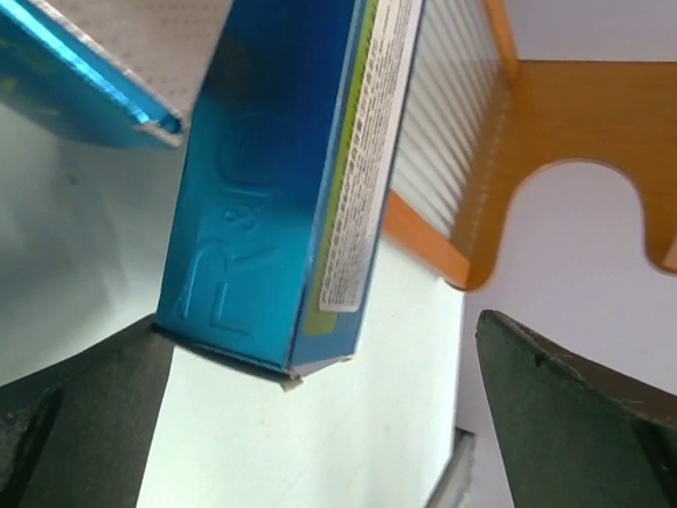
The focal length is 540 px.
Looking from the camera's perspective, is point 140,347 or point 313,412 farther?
point 313,412

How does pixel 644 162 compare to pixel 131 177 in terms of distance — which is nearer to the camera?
pixel 131 177

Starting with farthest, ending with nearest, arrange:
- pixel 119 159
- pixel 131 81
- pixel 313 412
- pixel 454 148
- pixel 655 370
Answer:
pixel 655 370
pixel 454 148
pixel 313 412
pixel 119 159
pixel 131 81

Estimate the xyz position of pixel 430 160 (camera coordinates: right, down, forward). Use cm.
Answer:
(5.6, -5.7, 32.7)

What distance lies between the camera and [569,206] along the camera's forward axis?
50.6 cm

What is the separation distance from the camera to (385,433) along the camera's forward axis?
38.7 cm

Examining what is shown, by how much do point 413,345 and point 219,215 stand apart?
0.993 ft

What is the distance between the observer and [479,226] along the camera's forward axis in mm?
412

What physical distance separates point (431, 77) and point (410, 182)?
6.1 centimetres

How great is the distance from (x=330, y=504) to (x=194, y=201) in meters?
0.26

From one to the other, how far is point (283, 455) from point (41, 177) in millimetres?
183

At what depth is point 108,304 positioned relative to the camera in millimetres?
149

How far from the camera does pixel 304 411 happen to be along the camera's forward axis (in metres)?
0.27

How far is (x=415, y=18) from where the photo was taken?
0.480ft

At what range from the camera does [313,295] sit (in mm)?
123

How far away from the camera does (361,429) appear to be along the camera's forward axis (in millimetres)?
345

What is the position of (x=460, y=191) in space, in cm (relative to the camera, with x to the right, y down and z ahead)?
(9.0, -4.7, 39.7)

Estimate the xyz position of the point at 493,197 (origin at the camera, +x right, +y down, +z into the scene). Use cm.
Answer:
(11.9, -4.4, 41.3)

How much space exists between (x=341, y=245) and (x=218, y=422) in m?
0.11

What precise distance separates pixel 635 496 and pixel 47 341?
0.430 feet

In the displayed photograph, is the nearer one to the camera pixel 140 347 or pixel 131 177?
pixel 140 347

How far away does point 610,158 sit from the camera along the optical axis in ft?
1.26

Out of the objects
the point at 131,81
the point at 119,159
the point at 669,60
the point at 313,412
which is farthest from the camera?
the point at 669,60
